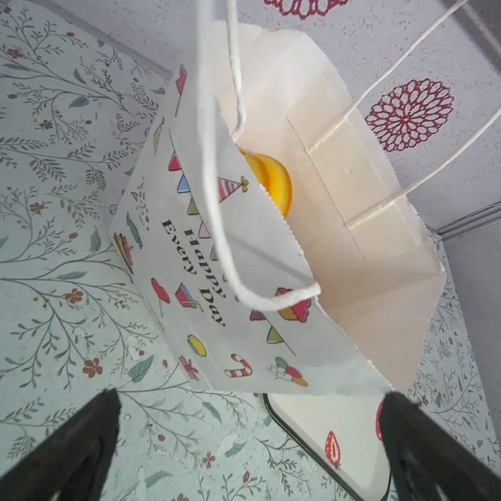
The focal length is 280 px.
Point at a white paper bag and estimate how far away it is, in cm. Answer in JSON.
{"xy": [238, 348], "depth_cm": 21.3}
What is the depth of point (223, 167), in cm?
14.2
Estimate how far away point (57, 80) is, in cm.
39.4
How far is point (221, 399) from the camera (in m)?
0.357
